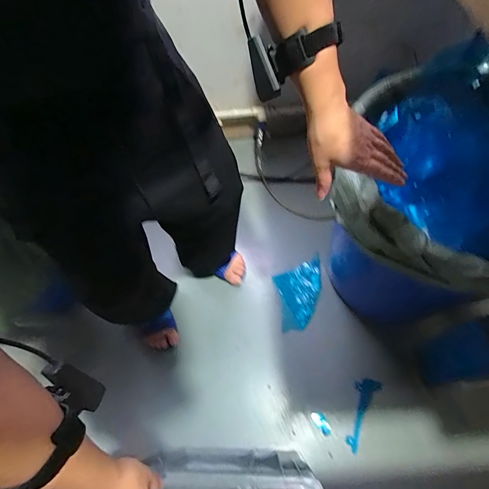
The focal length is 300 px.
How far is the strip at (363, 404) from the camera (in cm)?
75.0
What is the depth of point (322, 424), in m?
0.738
